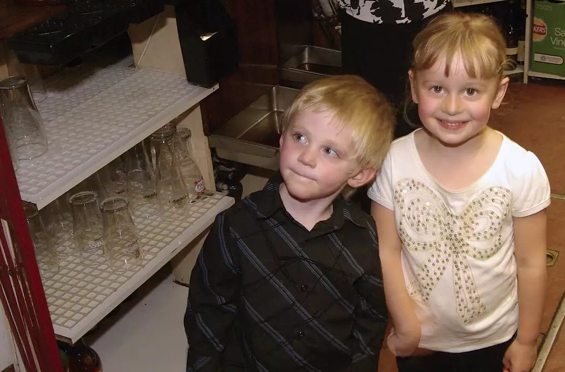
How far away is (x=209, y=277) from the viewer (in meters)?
1.43

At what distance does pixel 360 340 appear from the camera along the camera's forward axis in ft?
4.86

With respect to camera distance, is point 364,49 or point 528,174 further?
point 364,49

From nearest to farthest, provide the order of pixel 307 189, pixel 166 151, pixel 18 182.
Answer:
pixel 307 189, pixel 18 182, pixel 166 151

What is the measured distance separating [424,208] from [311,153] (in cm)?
23

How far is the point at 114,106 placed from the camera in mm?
2030

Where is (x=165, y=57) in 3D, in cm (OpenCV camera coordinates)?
(-32, -35, 215)

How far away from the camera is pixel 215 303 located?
1445 millimetres

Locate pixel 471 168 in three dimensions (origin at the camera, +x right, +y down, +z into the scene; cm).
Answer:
(33, -3, 136)

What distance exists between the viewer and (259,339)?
1447 mm

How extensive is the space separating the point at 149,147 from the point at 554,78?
2.43m

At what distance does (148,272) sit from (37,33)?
2.20 ft

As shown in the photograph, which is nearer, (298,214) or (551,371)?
(298,214)

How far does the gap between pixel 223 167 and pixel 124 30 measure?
77 cm

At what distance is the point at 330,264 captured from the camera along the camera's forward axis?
1.40m

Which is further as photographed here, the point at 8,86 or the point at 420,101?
the point at 8,86

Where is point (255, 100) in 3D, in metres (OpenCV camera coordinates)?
(-0.08, -0.26, 2.40)

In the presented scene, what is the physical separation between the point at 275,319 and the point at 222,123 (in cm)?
94

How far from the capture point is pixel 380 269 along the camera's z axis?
142 centimetres

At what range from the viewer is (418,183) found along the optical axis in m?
1.39

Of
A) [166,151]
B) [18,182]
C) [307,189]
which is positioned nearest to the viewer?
[307,189]

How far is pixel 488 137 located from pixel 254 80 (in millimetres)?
1131

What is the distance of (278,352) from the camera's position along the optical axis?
57.0 inches
